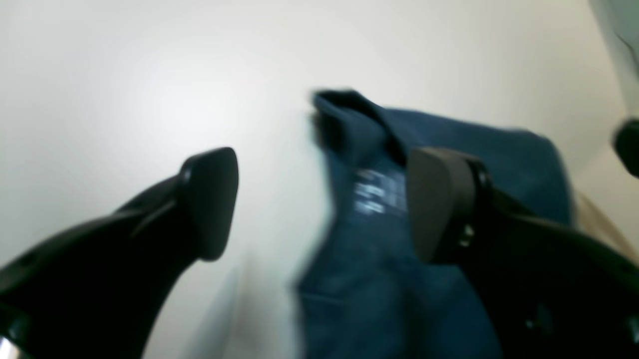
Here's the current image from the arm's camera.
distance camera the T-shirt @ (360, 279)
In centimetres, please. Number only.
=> 18
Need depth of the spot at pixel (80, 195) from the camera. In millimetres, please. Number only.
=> 149
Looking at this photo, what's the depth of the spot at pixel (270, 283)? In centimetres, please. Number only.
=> 16
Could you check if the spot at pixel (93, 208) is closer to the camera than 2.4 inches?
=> no
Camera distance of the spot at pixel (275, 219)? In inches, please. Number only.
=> 7
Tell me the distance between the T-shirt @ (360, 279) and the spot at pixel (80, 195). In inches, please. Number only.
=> 7
